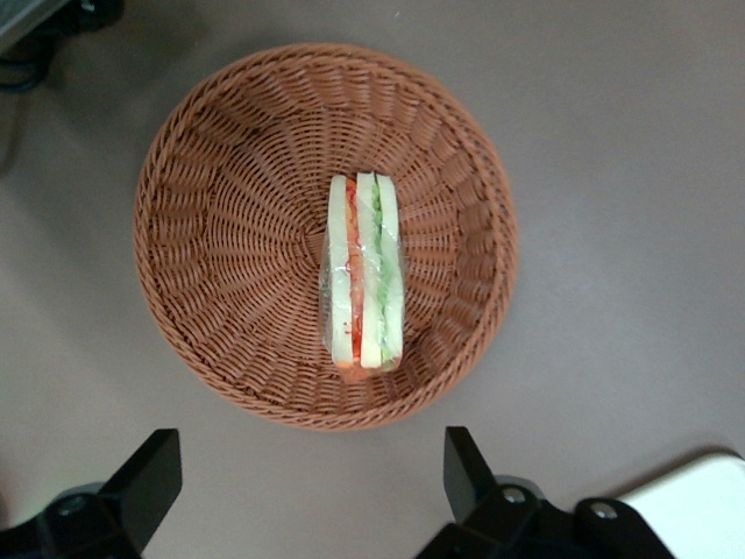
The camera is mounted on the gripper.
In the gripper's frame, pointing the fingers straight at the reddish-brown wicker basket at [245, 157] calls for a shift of 0.094 metres left and 0.121 metres up.
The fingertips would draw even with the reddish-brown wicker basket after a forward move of 0.229 metres.
